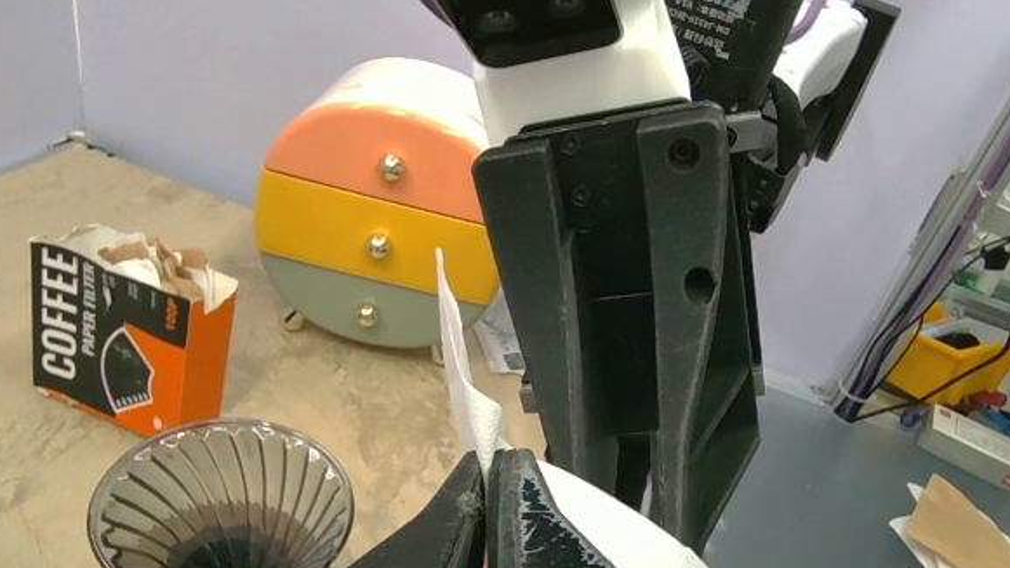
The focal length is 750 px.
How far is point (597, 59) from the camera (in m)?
0.195
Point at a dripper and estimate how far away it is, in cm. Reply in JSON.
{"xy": [219, 508], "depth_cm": 37.7}
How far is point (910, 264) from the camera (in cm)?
78.9
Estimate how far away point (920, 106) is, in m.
0.723
